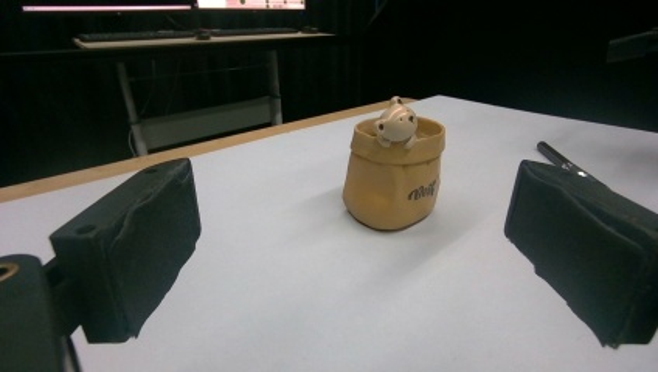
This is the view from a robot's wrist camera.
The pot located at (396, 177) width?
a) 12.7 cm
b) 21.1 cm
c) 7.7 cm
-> c
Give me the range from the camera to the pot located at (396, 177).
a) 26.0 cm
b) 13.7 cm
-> a
